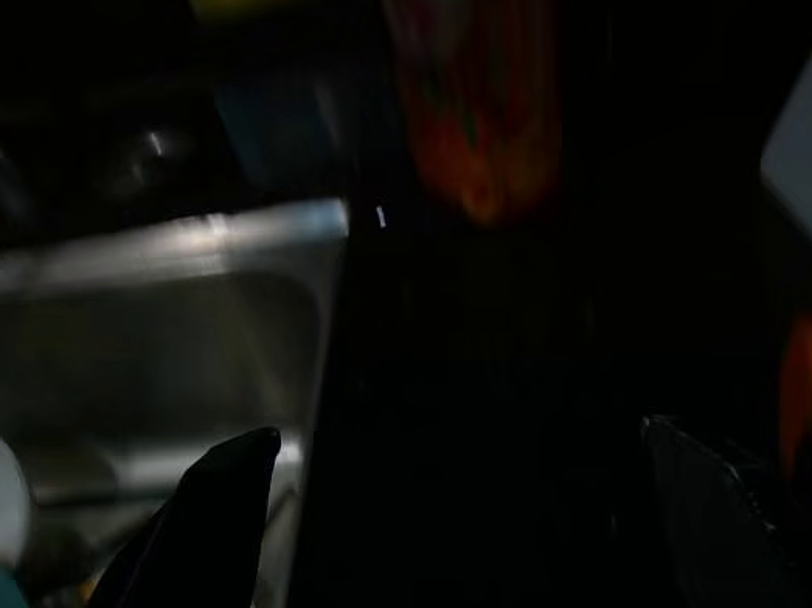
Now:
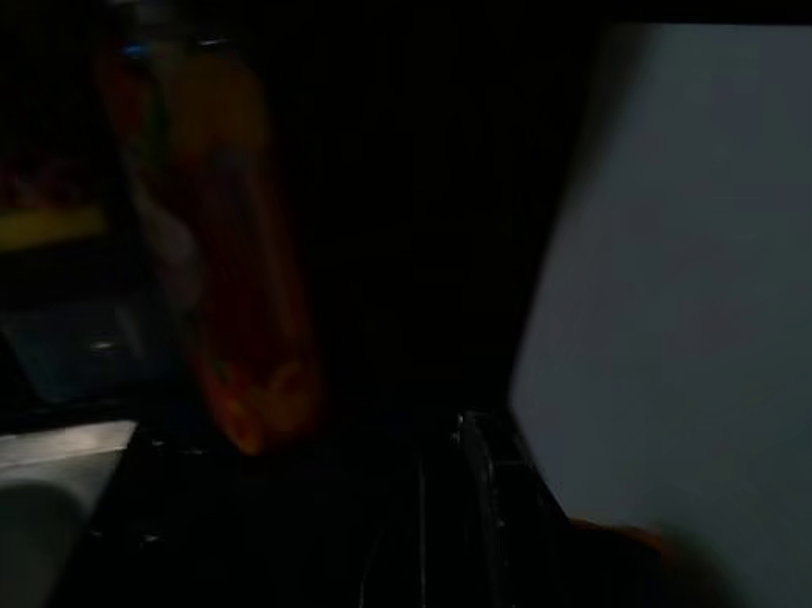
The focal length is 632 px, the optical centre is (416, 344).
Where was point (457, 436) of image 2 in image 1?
on the gripper
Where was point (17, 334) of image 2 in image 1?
[228, 108]
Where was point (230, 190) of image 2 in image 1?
out of view
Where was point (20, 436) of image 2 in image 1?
[234, 215]
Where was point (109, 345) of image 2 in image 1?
[314, 114]
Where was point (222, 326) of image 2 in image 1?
[469, 57]
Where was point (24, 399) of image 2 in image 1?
[229, 182]
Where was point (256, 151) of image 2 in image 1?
out of view
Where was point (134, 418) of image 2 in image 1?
[336, 192]
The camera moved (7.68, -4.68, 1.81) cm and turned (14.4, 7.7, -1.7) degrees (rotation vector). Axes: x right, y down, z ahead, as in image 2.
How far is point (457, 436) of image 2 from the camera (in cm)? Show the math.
Match in image 1: it moves with the camera, so can't triangulate
Depth by eye ≈ 9.4 cm
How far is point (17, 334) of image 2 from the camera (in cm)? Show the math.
Match in image 1: (228, 108)
Lens distortion: small
Without the rotation = (228, 108) rotated by (-14.4, -7.7, 1.7) degrees = (150, 263)
Shift in x = 150 - 17 = 133 px
Pixels from centre = 150 - 416 = -266 px
Depth = (focal length · move right - pixels from centre · move ahead) / shift = (632 · 7.68 - (-266) · 1.81) / 133 = (4853.76 - (-481.46)) / 133 = 5335.22 / 133 = 40.1 cm
